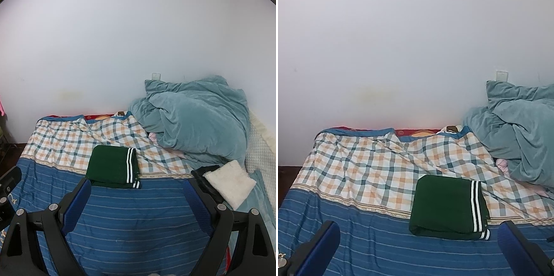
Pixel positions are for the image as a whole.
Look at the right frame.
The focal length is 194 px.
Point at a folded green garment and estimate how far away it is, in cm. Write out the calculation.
Position in the image: (448, 208)
Edges: (412, 204), (488, 212)
Size in pixels = sqrt((488 - 412)**2 + (212 - 204)**2) = 76 px
Actual size ~ 30.3 cm
Depth = focal length * actual size / size in pixels = 194 * 30.3 / 76 = 77.3 cm
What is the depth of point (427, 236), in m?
0.681
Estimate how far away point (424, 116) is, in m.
1.182
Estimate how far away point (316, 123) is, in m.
1.230
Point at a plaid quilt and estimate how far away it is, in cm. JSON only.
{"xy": [366, 165], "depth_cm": 98.5}
